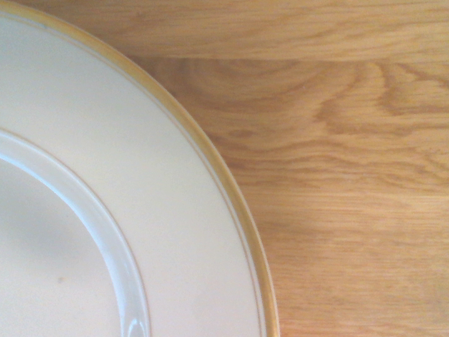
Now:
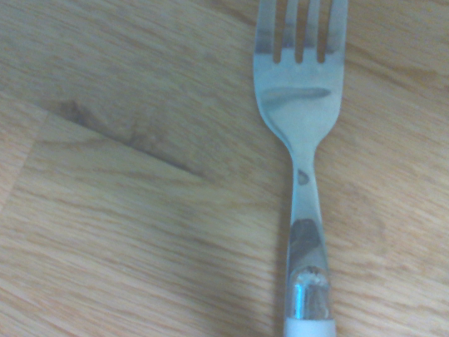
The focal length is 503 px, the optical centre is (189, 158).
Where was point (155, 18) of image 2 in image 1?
out of view
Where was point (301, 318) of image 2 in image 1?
out of view
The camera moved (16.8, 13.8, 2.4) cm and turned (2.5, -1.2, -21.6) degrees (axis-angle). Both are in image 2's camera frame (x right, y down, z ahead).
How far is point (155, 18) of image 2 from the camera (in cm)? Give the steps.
In image 1: out of view, so can't triangulate
Depth ≈ 15.3 cm
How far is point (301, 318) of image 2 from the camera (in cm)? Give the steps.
In image 1: out of view, so can't triangulate
Depth ≈ 13.3 cm
